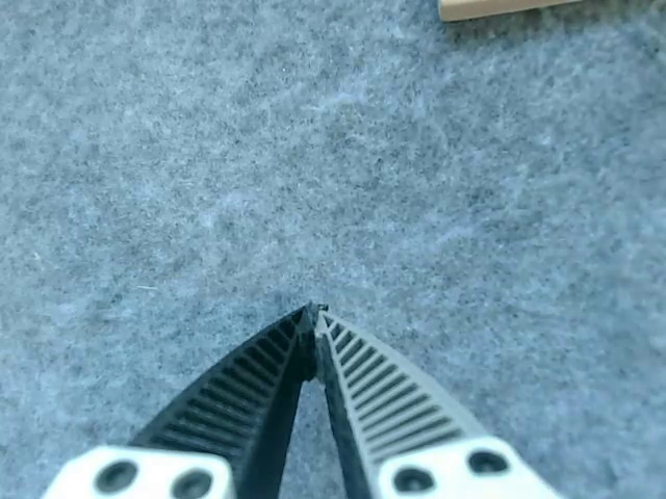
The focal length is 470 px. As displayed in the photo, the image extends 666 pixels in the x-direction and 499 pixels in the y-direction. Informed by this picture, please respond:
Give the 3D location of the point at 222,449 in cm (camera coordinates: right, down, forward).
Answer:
(-1.9, 3.4, 8.0)

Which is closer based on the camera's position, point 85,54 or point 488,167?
point 488,167

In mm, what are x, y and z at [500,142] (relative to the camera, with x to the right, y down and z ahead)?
(44, -29, 126)

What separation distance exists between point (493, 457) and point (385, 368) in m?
0.03

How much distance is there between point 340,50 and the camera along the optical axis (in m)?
0.14

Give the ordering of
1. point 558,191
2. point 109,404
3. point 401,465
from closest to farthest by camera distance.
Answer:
point 401,465, point 558,191, point 109,404

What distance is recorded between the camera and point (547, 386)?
11.8 centimetres

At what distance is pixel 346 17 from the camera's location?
0.445 ft

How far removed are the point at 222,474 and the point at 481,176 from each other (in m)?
0.10

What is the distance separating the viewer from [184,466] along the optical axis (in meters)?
0.07

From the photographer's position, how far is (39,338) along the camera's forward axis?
5.96 inches

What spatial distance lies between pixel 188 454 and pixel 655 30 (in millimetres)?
144

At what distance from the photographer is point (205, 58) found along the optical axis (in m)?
0.14

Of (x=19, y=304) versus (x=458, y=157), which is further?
(x=19, y=304)

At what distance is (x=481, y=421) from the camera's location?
121 millimetres

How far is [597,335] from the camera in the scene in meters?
0.12

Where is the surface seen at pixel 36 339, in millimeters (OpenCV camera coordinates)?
(-95, 29, 152)

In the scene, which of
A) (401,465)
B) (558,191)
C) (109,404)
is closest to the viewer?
(401,465)

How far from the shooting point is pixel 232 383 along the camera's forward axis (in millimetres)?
97

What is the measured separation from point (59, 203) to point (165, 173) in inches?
1.49

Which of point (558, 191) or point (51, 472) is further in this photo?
point (51, 472)

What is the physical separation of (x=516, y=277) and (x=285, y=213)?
6.6cm

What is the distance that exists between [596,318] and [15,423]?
0.18 meters
